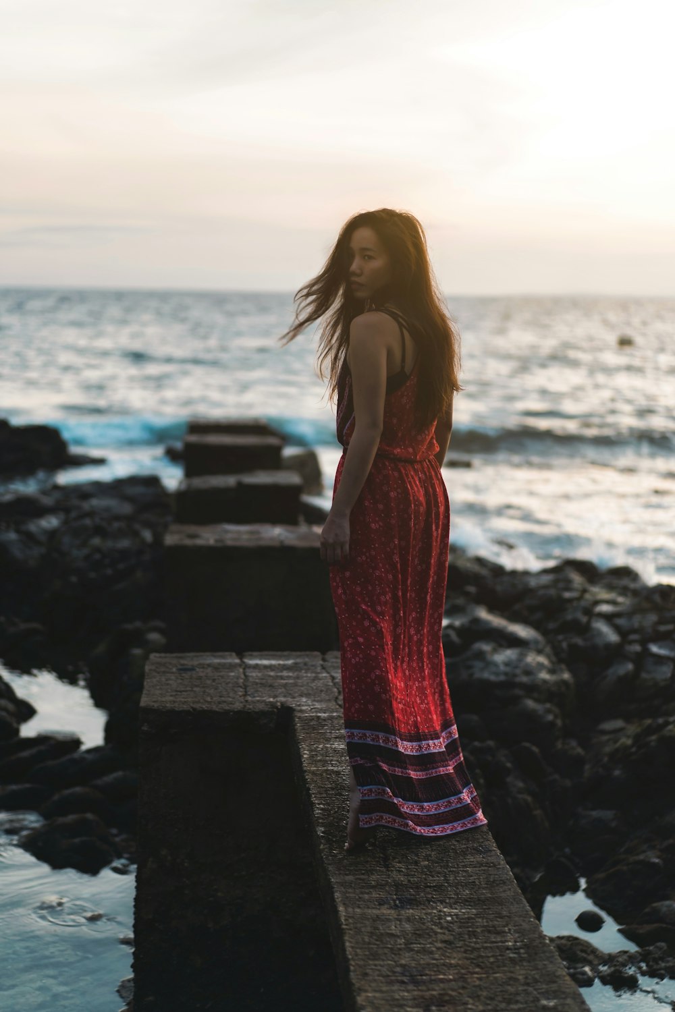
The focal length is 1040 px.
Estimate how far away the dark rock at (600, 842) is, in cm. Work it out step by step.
Endpoints: (588, 809), (588, 875)
Real span ≈ 31.0 cm
Span in pixels = 875 - 809 = 66 px
Distance from the camera = focal length × real span / span in pixels = 1040 × 31.0 / 66 = 488.5 cm
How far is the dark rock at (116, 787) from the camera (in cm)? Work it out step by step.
Endpoints: (93, 789), (136, 774)
Real span ≈ 22.4 cm
Span in pixels = √((136 - 93)² + (789 - 774)²) = 46 px
Distance from the camera = focal length × real span / span in pixels = 1040 × 22.4 / 46 = 506.4 cm
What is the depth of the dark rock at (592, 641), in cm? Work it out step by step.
Endpoints: (610, 623), (573, 660)
Real span ≈ 34.1 cm
Span in pixels = √((610 - 573)² + (660 - 623)²) = 52 px
Distance from the camera = focal length × real span / span in pixels = 1040 × 34.1 / 52 = 682.0 cm
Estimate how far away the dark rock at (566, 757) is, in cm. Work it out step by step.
Endpoints: (567, 738), (568, 778)
Real span ≈ 21.0 cm
Span in pixels = √((568 - 567)² + (778 - 738)²) = 40 px
Distance from the camera = focal length × real span / span in pixels = 1040 × 21.0 / 40 = 546.0 cm
